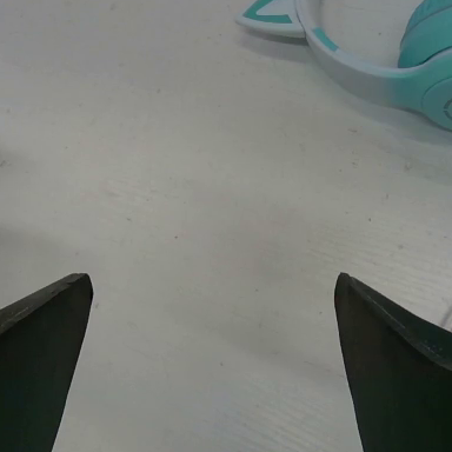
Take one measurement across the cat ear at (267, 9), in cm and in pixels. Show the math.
True span ≈ 3.6 cm
Edge pixels: (240, 14), (295, 5)
Apparent span = √((295 - 240)² + (14 - 5)²) = 56 px
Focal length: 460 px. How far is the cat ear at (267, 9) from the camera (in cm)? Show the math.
Depth = focal length × true span / apparent span = 460 × 3.6 / 56 = 29.6 cm
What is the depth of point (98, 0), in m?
0.37
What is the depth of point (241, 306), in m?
0.28
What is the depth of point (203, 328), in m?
0.29
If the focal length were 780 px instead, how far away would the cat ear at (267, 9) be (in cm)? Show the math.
Depth = focal length × true span / apparent span = 780 × 3.6 / 56 = 50.1 cm
